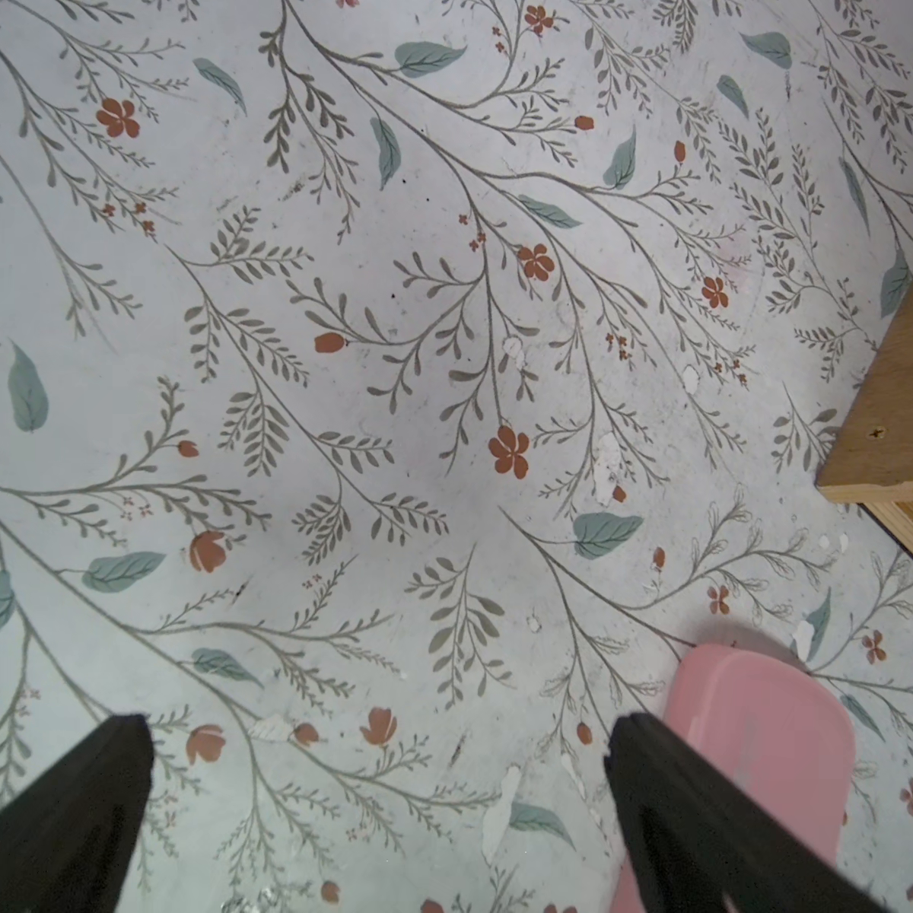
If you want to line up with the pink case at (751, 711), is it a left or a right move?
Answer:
right
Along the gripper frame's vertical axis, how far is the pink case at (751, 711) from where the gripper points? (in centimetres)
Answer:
down: 9.1cm
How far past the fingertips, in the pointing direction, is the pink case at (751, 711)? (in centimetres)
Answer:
about 7.5cm
